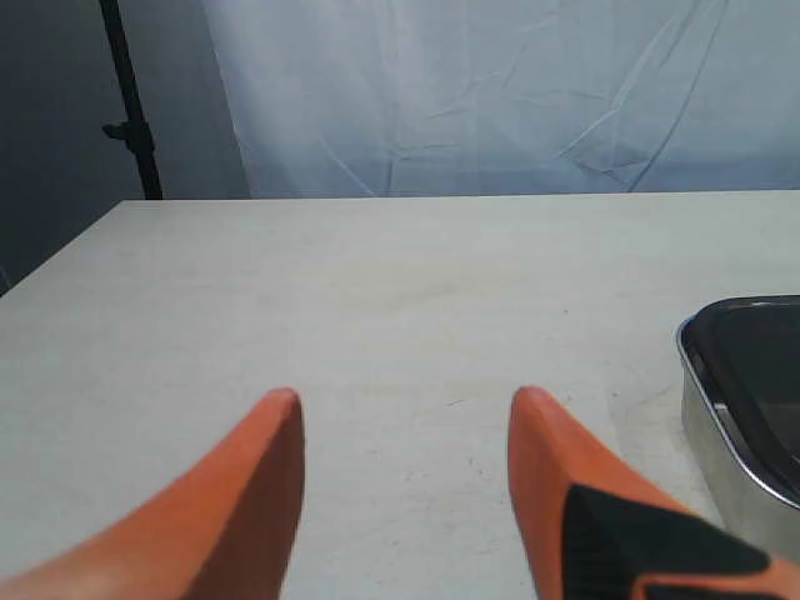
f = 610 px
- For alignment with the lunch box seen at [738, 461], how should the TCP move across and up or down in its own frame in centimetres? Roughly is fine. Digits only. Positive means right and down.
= (+14, +10)
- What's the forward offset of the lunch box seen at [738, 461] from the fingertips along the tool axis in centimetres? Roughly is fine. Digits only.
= 12
